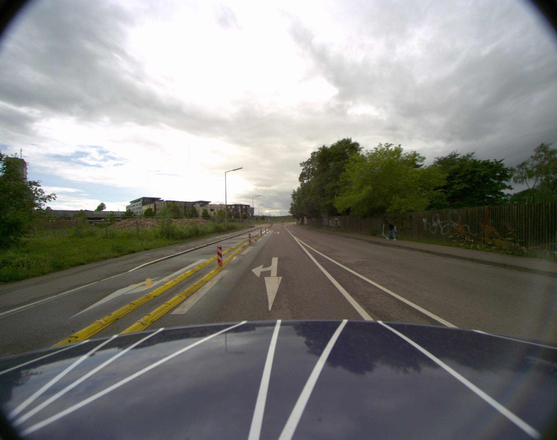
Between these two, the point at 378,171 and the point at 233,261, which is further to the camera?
the point at 378,171

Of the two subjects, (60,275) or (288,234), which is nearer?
(60,275)

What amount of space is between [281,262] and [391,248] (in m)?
8.07

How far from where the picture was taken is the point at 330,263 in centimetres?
748

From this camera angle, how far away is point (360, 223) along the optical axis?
21.4 m

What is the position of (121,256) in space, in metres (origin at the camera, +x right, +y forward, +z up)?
(-7.35, 9.11, -1.61)

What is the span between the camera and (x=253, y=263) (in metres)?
7.75

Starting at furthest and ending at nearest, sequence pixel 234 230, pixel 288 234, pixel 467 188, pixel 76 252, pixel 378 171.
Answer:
pixel 467 188 → pixel 234 230 → pixel 288 234 → pixel 378 171 → pixel 76 252

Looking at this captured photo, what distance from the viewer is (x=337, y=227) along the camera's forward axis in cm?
2756

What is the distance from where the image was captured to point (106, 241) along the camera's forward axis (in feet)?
48.7

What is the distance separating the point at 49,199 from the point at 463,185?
66.9 meters

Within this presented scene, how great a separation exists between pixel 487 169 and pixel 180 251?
67.8 metres

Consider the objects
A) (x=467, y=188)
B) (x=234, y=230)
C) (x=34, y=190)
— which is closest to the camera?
(x=34, y=190)

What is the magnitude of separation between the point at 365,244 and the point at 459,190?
2016 inches

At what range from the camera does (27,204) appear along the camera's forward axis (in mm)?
10648

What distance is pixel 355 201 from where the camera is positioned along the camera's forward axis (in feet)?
51.8

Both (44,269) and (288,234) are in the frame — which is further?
(288,234)

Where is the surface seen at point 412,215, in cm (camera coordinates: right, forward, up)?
(937, 1381, 49)

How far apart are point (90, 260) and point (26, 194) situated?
22.9ft

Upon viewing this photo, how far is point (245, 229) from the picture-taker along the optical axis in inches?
1438

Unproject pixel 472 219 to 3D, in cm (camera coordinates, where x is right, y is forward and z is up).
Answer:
(965, 976, 12)

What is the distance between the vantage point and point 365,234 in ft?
64.0

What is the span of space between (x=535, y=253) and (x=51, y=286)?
16.3m
